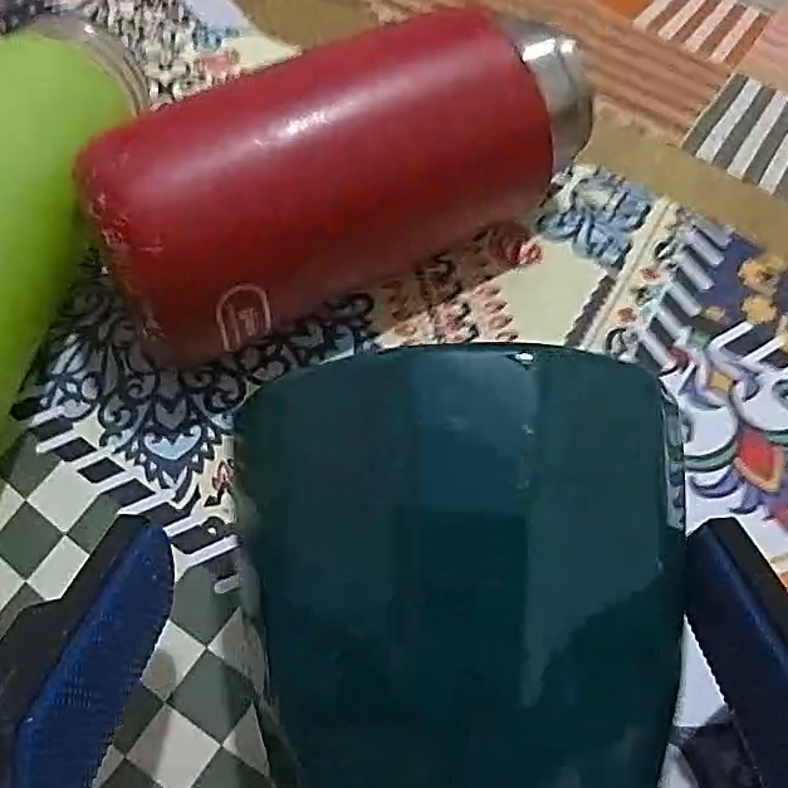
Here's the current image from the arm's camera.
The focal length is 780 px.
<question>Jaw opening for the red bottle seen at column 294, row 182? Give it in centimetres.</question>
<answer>5.6 cm</answer>
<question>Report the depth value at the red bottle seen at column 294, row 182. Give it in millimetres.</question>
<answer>161 mm</answer>
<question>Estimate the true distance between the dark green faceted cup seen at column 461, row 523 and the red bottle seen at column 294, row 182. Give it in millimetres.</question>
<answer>97 mm</answer>
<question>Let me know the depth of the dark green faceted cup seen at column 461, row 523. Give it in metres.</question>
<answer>0.088 m</answer>
